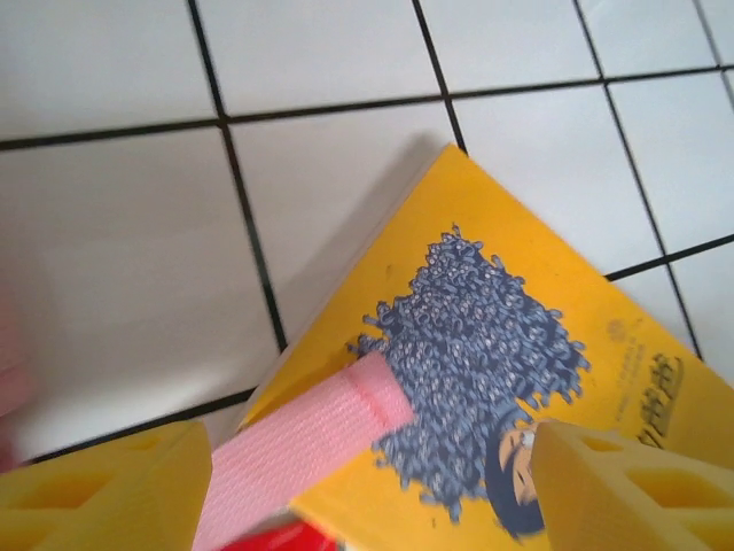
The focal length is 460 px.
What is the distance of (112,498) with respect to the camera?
0.063 metres

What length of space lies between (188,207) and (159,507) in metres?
0.111

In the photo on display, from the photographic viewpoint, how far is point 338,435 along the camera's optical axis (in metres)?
0.143

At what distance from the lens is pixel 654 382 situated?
0.632 ft

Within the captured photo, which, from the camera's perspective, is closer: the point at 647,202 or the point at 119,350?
the point at 119,350

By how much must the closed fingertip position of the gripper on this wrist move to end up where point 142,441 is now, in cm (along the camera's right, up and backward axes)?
(-4.2, 0.5, 1.2)

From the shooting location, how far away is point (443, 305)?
0.554ft

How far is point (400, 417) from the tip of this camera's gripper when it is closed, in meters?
0.058

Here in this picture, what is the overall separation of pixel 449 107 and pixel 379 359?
122 mm

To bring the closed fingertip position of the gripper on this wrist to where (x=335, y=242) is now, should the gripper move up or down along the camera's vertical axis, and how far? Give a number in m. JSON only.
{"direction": "up", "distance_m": 0.048}

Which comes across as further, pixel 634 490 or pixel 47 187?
pixel 47 187

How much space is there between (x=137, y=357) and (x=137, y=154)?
70mm

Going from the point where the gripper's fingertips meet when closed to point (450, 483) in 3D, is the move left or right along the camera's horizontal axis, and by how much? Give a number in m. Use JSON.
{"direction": "right", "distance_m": 0.028}

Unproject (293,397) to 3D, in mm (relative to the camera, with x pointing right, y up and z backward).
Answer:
(-23, -39, -147)

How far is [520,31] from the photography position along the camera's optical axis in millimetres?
226

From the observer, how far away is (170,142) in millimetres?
163

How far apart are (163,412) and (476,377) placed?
0.109m

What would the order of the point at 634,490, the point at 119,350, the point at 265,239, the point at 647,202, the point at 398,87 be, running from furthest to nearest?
the point at 647,202 > the point at 398,87 > the point at 265,239 > the point at 119,350 > the point at 634,490

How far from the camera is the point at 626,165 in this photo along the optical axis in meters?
0.234

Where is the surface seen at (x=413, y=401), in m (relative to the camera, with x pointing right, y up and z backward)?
(0.017, -0.043, -0.158)

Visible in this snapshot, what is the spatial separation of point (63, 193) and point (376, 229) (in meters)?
0.110

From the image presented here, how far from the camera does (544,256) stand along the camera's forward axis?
18.6 cm

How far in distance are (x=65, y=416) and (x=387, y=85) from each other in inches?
6.76

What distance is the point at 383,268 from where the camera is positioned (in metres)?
0.164

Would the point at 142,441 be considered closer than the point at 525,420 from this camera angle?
Yes

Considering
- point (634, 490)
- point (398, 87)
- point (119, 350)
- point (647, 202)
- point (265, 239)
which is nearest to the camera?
point (634, 490)

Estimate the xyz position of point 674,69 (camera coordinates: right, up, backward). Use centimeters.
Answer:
(18.0, 12.1, -26.0)
